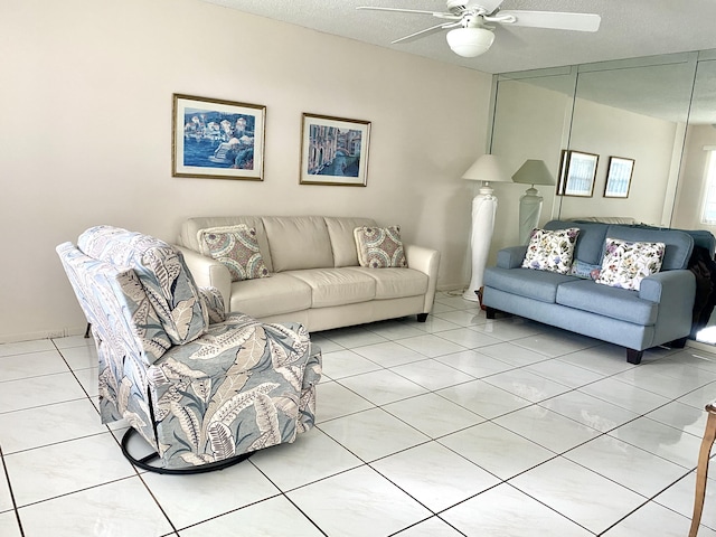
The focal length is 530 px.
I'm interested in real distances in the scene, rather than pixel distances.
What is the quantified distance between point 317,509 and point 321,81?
3.65 metres

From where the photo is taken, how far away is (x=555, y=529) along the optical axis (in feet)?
6.51

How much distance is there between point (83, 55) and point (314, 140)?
1880mm

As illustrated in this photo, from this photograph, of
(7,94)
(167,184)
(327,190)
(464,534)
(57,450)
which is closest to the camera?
(464,534)

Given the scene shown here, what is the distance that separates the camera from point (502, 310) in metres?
4.79

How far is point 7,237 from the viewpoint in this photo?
135 inches

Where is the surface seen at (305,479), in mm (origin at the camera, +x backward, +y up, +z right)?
(-2195, -872, -215)

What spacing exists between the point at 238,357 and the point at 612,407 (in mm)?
2274

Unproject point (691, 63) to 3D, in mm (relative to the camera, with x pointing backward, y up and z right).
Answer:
(-4348, 1681, 2735)

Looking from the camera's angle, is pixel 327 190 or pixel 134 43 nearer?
pixel 134 43

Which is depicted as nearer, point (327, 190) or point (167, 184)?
point (167, 184)

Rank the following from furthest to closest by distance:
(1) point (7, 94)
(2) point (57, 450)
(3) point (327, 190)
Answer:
(3) point (327, 190) → (1) point (7, 94) → (2) point (57, 450)

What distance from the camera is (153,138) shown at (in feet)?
12.7

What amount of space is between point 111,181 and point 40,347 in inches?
47.7

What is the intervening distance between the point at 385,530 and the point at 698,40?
424cm

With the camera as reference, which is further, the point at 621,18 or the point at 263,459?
the point at 621,18

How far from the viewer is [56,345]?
3.56 m

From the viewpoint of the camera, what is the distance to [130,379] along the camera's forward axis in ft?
7.17

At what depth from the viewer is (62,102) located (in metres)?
3.50

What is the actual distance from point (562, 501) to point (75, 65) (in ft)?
12.4

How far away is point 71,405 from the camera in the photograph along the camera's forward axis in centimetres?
270

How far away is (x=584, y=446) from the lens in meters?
2.63

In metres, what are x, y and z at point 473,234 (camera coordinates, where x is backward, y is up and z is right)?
(-5.46, 0.35, 1.19)
